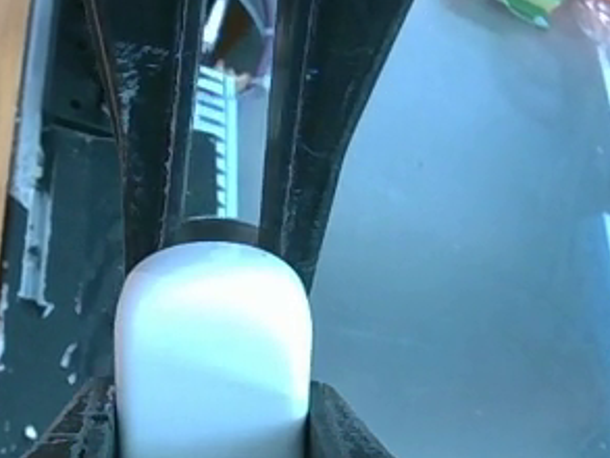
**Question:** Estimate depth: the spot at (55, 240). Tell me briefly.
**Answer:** The estimated depth of the spot at (55, 240) from the camera is 442 mm.

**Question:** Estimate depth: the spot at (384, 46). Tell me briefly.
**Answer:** The estimated depth of the spot at (384, 46) from the camera is 125 mm.

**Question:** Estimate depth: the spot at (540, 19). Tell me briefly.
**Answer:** The estimated depth of the spot at (540, 19) from the camera is 819 mm.

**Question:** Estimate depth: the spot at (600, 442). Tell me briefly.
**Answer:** The estimated depth of the spot at (600, 442) from the camera is 627 mm.

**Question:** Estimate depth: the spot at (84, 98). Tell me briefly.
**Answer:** The estimated depth of the spot at (84, 98) from the camera is 484 mm.

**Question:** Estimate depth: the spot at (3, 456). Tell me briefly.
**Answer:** The estimated depth of the spot at (3, 456) from the camera is 383 mm.

